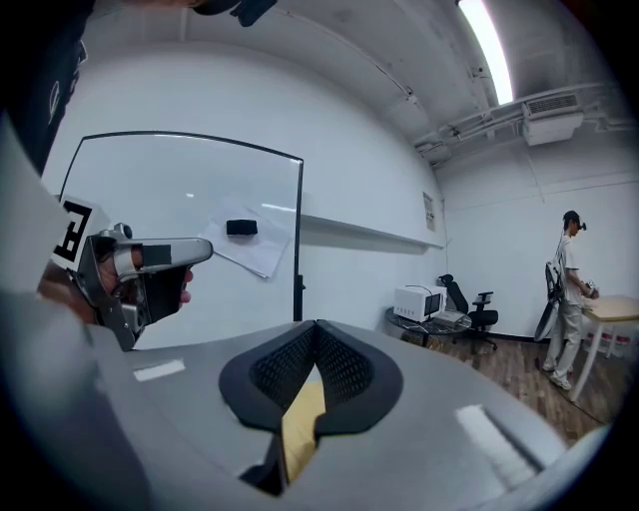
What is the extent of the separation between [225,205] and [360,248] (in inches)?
44.10

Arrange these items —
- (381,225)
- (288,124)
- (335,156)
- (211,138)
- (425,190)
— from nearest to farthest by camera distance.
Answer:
(211,138)
(288,124)
(335,156)
(381,225)
(425,190)

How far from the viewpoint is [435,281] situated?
7.236 feet

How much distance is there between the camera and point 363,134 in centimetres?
129.0

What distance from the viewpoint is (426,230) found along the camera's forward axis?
5.988ft

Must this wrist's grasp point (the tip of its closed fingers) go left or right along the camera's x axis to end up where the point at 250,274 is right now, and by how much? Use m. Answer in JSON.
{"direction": "left", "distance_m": 0.265}

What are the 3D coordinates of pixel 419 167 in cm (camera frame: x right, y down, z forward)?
(161.2, -136.8, 198.2)

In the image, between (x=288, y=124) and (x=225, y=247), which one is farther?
(x=288, y=124)

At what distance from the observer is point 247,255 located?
556 mm

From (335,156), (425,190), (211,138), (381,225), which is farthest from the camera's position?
(425,190)

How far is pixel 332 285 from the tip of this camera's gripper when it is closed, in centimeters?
108.5

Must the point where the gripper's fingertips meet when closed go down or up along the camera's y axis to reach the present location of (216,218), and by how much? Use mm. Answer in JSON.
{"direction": "up", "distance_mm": 183}

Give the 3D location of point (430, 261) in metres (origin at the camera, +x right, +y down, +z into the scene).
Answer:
(1.805, 0.158, 2.130)

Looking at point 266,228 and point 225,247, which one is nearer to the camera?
point 225,247

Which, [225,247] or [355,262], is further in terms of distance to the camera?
[355,262]

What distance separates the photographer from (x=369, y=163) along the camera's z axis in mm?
1277

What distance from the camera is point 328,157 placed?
1.02m

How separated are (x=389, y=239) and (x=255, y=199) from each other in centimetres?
146.2

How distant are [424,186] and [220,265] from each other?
271.1cm

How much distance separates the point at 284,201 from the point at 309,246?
47.1 cm

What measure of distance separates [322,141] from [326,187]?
1.318 ft

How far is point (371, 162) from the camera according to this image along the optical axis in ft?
4.26

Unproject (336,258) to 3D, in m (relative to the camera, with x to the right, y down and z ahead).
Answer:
(0.140, 0.054, 1.197)

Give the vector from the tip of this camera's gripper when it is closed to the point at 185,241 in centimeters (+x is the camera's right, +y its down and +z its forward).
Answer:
(-13.6, -6.5, 2.4)

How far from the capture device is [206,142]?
1.561ft

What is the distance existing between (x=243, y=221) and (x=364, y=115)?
1.88 metres

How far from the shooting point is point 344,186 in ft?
3.52
